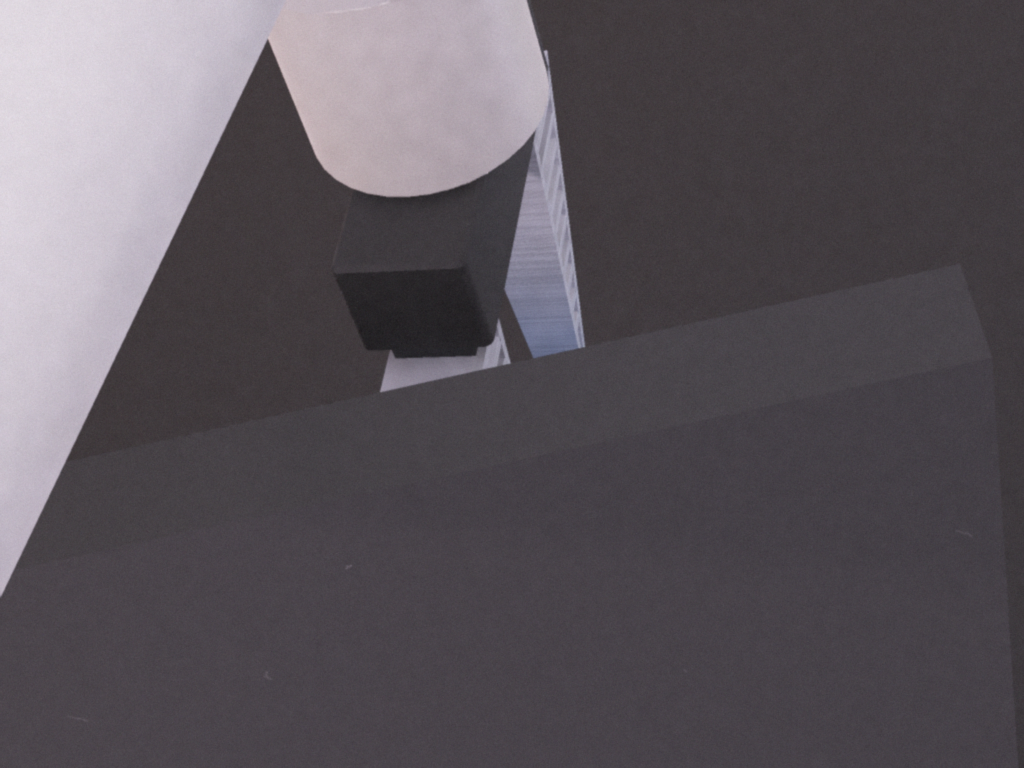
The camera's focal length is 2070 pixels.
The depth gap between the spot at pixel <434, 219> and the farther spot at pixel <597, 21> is 205.8 cm.
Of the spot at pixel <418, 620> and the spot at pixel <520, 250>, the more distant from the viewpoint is the spot at pixel <520, 250>.
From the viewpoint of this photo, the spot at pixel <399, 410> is 33.0 cm away.
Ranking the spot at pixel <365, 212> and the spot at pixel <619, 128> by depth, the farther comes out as the spot at pixel <619, 128>.
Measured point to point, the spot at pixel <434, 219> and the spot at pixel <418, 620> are 17.9 cm apart.
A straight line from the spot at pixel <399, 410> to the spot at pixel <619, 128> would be 212.9 cm long.
